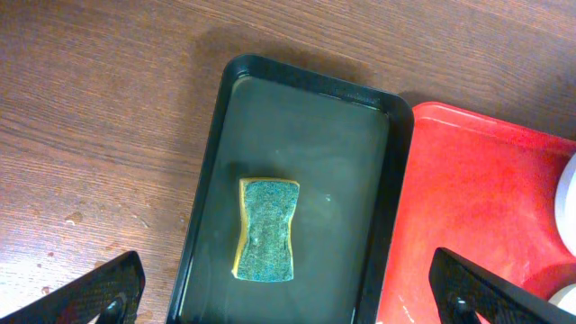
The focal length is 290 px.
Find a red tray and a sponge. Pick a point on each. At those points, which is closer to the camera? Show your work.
Red tray: pixel (487, 165), depth ≈ 34.6 cm
Sponge: pixel (268, 194), depth ≈ 27.0 cm
Depths: 27.0 < 34.6
Answer: sponge
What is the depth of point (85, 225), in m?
0.267
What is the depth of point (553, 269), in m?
0.356
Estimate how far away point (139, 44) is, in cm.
28.3
